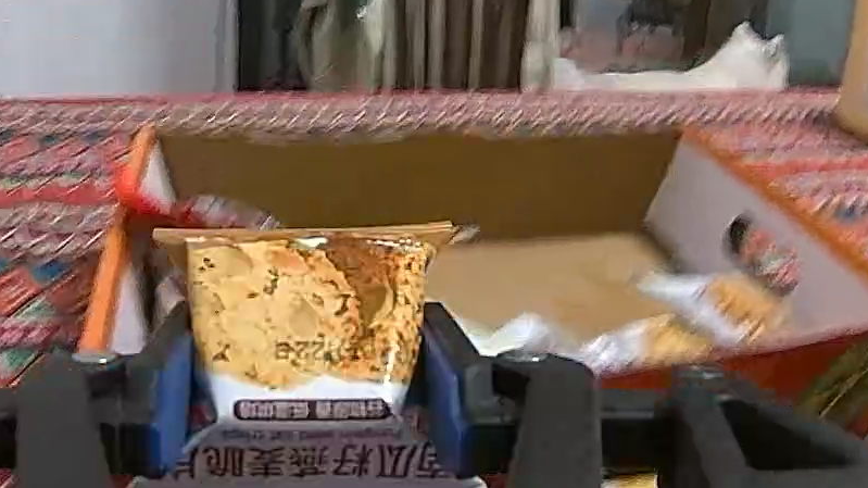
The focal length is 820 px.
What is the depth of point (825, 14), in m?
2.406
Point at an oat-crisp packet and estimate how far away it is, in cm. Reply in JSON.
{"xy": [302, 321], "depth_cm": 12.9}
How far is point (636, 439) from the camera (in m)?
0.095
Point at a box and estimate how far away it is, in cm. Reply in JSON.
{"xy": [664, 188], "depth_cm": 48.0}
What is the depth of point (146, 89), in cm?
202.9
